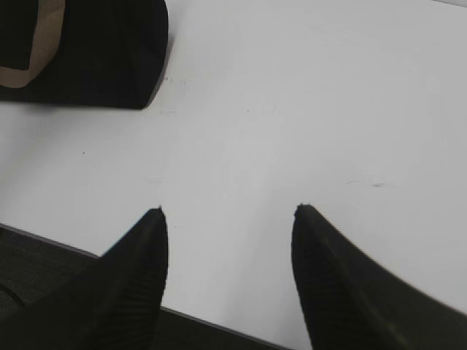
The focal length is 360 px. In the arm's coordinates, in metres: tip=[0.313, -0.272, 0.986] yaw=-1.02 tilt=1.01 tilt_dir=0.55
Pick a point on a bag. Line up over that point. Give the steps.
Bag: at (31, 23)
Going straight down, the gripper lands at: (227, 336)
Offset right in the picture ≈ -0.197 m
Offset up in the picture ≈ 0.275 m
Picture right, in the arm's axes = (cos(yaw), sin(yaw)) = (cos(-1.02), sin(-1.02)) = (0.523, -0.852)
Picture up, in the arm's axes = (-sin(yaw), cos(yaw)) = (0.852, 0.523)
Move = offset right · picture right + offset up · picture up = -0.197 · (0.523, -0.852) + 0.275 · (0.852, 0.523) = (0.131, 0.312) m
New position = tip + move = (0.313, -0.272) + (0.131, 0.312) = (0.444, 0.040) m
Length of the move = √(0.131² + 0.312²) = 0.338 m
Lined up before moving (within 0.02 m)? 0.338 ≥ 0.02, so no
